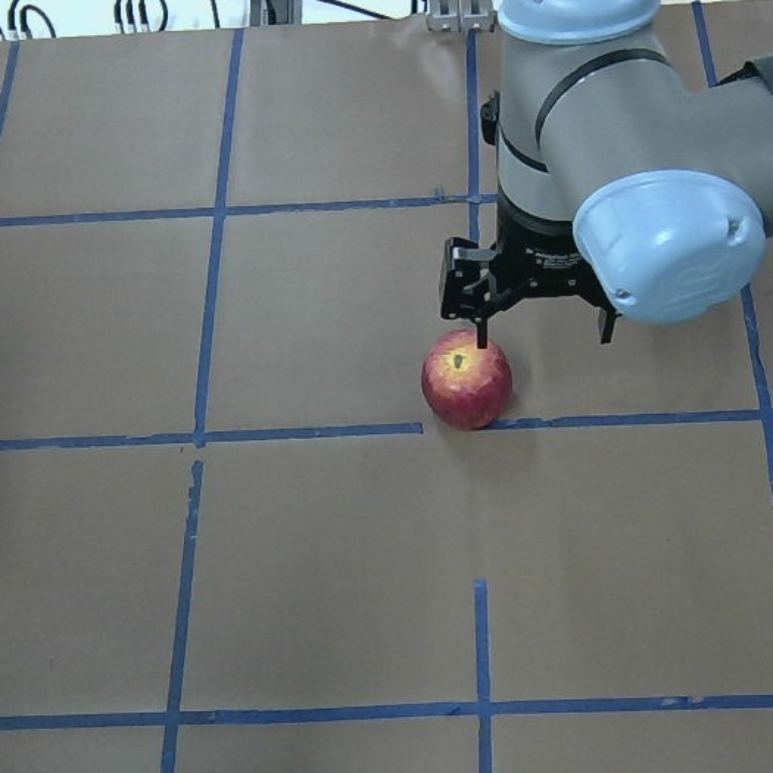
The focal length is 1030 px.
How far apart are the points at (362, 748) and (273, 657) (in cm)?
10.2
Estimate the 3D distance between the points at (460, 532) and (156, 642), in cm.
25.9
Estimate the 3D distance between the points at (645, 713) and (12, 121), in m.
0.846
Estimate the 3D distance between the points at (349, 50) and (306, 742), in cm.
70.1
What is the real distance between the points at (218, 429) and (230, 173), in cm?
27.5
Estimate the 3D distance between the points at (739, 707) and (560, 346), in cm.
33.7
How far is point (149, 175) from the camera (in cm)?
102.1
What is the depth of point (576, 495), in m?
0.856
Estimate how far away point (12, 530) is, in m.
0.868
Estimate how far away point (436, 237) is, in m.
0.967
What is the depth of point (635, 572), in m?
0.828
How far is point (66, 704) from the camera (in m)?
0.803
